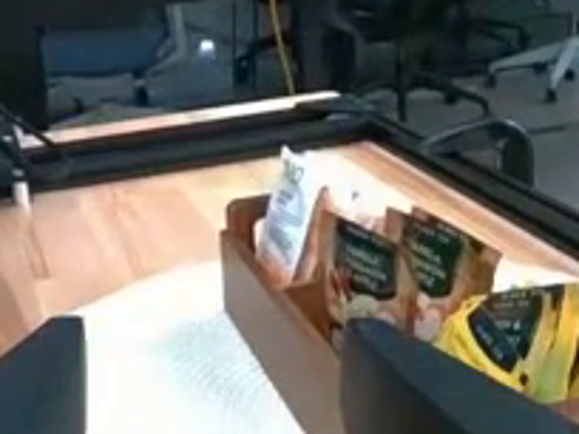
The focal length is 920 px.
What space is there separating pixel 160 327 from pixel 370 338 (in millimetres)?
424

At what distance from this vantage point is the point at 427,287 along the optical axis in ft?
1.398

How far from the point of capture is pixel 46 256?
2.010 ft

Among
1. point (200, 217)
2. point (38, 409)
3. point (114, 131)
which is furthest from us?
point (114, 131)

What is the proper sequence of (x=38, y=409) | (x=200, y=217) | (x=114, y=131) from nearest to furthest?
(x=38, y=409), (x=200, y=217), (x=114, y=131)

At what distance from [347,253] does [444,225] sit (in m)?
0.044

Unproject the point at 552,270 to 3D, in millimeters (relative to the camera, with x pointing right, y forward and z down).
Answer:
(150, 575, 31)

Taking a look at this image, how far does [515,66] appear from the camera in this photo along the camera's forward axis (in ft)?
12.484

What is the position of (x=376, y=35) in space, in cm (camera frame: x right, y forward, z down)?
(30.7, 353.5, -67.5)

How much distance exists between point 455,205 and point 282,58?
8.513ft

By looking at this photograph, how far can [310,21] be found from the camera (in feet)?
10.137

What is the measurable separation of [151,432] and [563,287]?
7.43 inches

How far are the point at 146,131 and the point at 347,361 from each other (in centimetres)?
73.2

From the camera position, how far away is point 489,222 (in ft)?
2.121

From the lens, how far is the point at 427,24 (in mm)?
3586

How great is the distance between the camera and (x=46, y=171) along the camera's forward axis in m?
0.744

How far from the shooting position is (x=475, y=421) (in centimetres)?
8.2

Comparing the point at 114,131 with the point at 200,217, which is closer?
the point at 200,217

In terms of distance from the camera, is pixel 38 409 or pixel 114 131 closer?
pixel 38 409

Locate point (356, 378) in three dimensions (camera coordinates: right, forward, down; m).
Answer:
(0.007, 0.103, 0.017)

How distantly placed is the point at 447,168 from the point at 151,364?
0.327m

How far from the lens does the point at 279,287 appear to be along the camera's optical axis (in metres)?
0.467
